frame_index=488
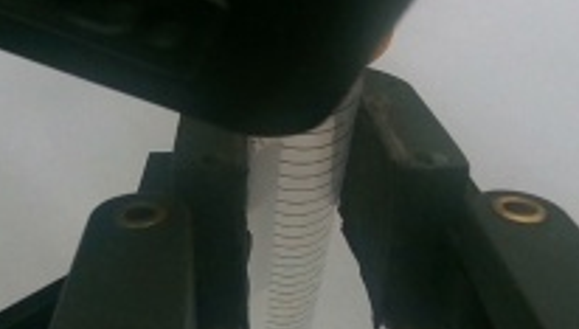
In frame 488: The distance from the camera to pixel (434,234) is 8.0 cm.
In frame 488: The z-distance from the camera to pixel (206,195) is 7.7 cm.
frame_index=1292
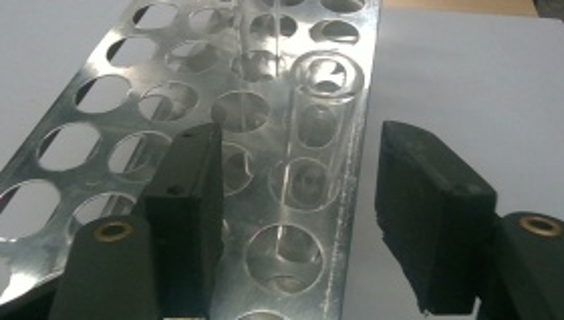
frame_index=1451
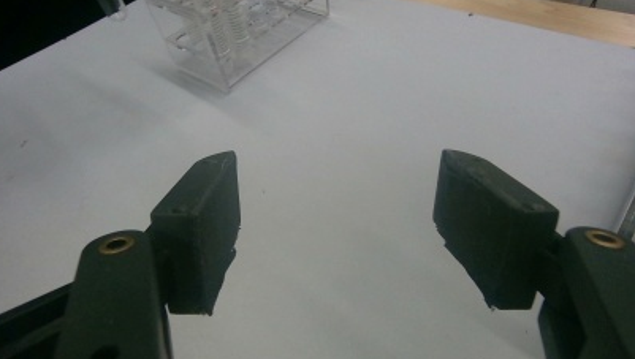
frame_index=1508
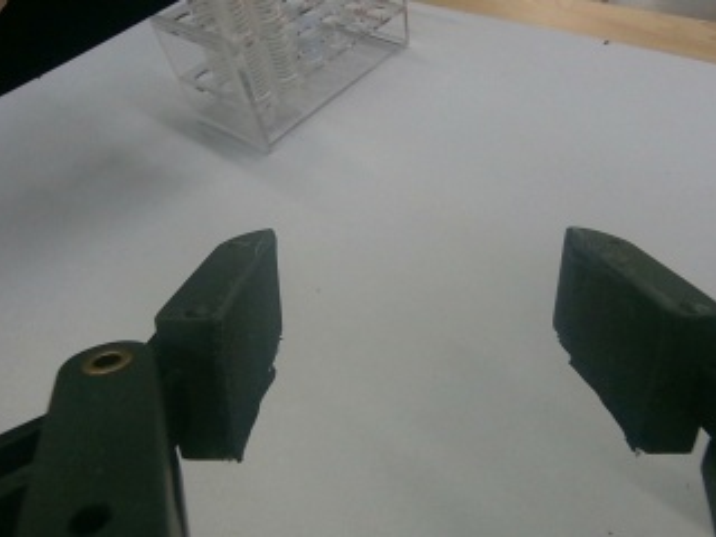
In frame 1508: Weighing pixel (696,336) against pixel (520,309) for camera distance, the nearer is pixel (696,336).
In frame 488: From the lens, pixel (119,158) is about 22.4 cm away.
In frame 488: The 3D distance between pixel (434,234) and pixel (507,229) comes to 1.1 cm.
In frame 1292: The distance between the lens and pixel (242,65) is 14.8 cm.
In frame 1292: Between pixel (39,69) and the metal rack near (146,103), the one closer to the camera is the metal rack near (146,103).
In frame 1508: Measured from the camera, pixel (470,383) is 20.2 cm away.
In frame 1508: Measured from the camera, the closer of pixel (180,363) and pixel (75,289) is pixel (180,363).
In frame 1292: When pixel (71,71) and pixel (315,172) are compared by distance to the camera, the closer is pixel (315,172).
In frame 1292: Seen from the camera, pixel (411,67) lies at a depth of 26.8 cm.
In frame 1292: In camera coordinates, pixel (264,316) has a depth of 8.6 cm.
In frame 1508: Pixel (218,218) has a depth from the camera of 29.0 cm.
